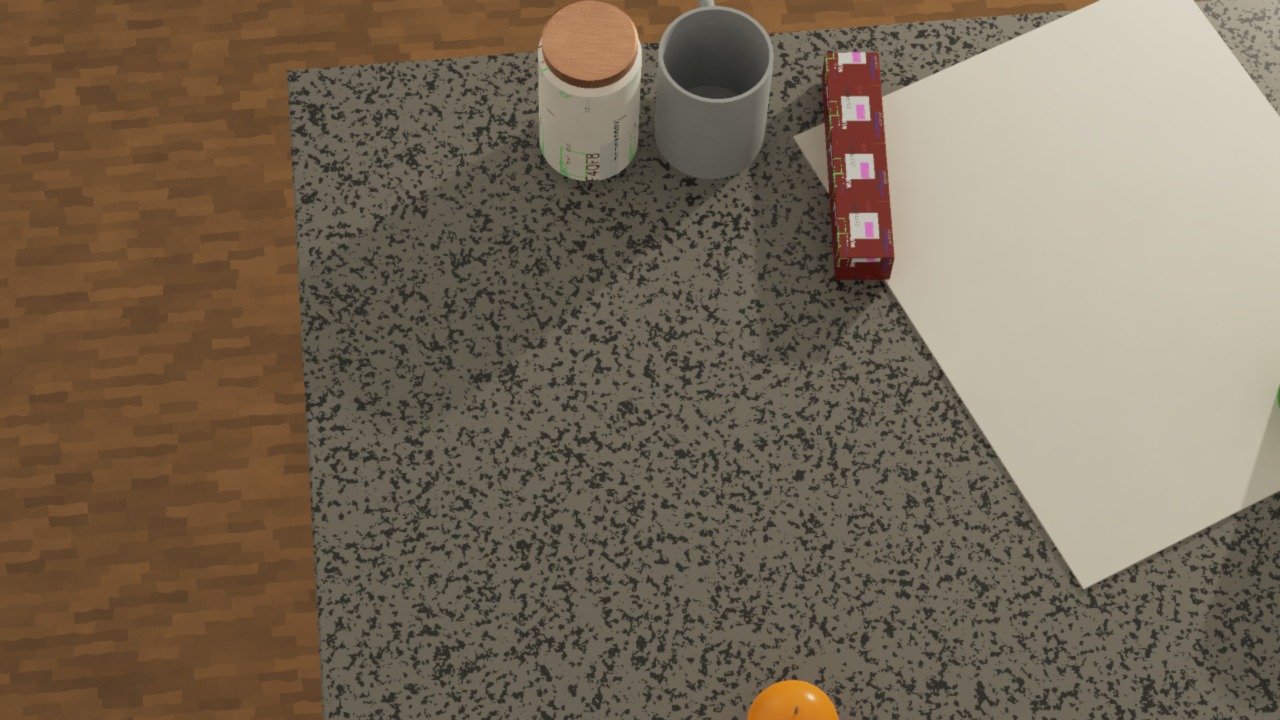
Prompt: Is the box at <857, 167> out past 3 metres from the camera? Reply YES or NO.
Response: NO

Prompt: Judge whether the surface at <932, 605> lies more than 1 metre away from the camera. Reply YES or NO.
Response: YES

Prompt: Please report the distance between the lens and the mug at <712, 70>. [meters]
Response: 2.09 metres, roughly.

Prompt: Please tell me the depth of the surface at <417, 471> as seen from the camera. [meters]
Response: I'd say 1.95 metres.

Prompt: What's the depth of the jar at <589, 90> in this frame (meters)?
Response: Roughly 1.95 metres from the viewpoint.

